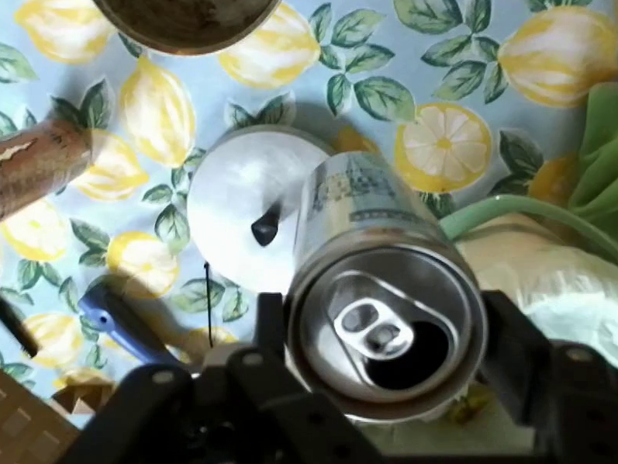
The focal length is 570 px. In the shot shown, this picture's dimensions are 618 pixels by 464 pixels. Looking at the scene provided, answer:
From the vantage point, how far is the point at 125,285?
0.566 m

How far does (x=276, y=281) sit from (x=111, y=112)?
0.685 feet

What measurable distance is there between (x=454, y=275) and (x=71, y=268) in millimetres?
504

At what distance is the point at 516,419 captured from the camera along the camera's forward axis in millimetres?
140

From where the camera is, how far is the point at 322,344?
0.152 m

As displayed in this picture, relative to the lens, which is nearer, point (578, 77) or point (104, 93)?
point (578, 77)

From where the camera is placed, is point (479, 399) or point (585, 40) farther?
point (479, 399)

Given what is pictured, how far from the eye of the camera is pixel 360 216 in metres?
0.164

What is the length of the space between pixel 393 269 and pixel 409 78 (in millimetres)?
333

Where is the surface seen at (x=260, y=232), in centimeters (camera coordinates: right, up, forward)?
(-4.0, 0.0, 45.7)

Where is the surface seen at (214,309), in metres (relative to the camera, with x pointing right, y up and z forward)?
(-0.095, -0.078, 0.563)

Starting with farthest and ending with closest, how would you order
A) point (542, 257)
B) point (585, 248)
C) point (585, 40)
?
point (585, 40), point (585, 248), point (542, 257)

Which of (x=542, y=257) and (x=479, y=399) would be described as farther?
(x=479, y=399)

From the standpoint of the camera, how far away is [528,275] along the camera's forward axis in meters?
0.288

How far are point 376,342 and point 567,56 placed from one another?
362 mm

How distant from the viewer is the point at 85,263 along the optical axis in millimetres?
562

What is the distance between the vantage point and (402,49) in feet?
1.454

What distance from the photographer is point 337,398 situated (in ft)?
0.516

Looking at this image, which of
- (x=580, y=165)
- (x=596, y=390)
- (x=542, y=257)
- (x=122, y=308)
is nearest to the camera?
(x=596, y=390)

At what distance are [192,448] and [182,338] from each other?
490mm

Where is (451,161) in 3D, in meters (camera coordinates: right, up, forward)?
(0.115, 0.057, 0.471)

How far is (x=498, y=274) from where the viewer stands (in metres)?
0.295

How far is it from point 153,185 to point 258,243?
113 millimetres
